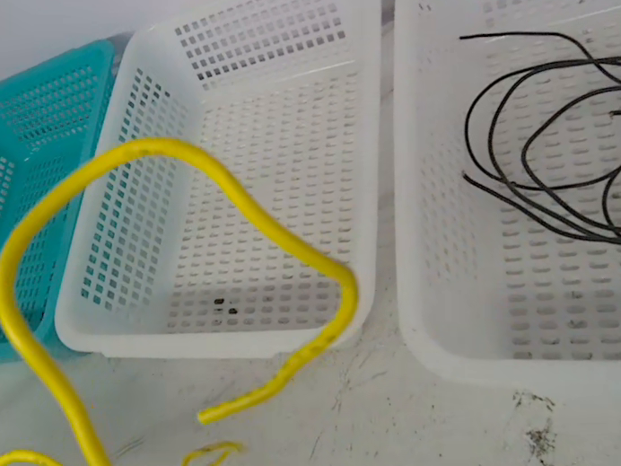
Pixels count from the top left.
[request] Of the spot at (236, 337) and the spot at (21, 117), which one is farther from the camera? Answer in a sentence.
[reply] From the camera's viewpoint, the farther of the spot at (21, 117) and the spot at (236, 337) is the spot at (21, 117).
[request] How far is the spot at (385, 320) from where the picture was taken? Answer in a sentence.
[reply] The image puts the spot at (385, 320) at a depth of 50.0 centimeters.
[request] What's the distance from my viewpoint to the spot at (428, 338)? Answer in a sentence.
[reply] The spot at (428, 338) appears at a camera distance of 37.0 centimeters.
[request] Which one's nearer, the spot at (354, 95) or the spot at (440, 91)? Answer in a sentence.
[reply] Comparing how far the spot at (354, 95) and the spot at (440, 91) are from the camera, the nearer is the spot at (440, 91).
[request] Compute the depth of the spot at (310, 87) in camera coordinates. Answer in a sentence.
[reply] In this image, the depth of the spot at (310, 87) is roughly 62.9 centimeters.
